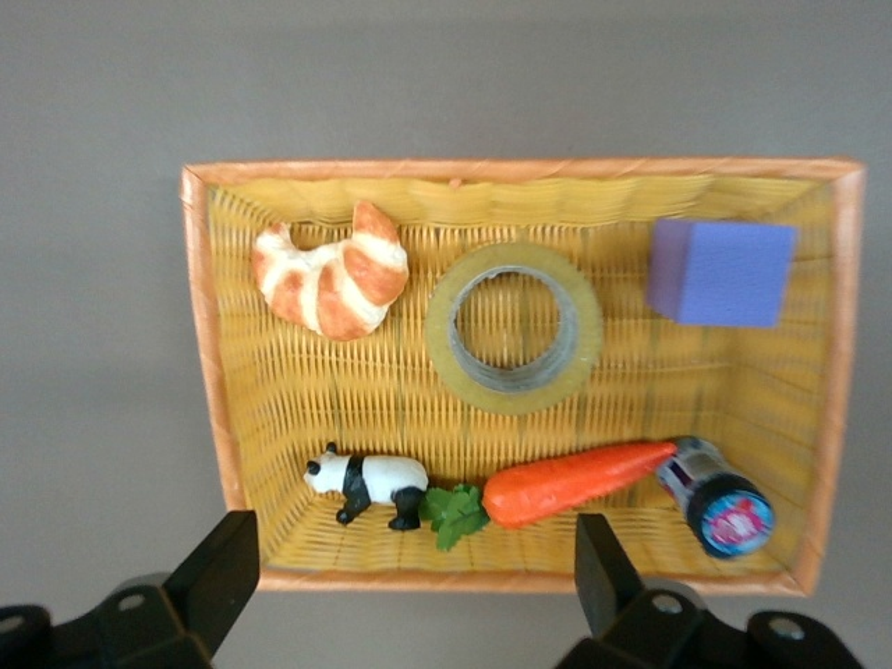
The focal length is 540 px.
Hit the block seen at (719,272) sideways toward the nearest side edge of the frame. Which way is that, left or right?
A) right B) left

A

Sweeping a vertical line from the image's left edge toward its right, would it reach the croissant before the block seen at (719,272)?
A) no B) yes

B

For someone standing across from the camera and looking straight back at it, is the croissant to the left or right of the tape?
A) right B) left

A

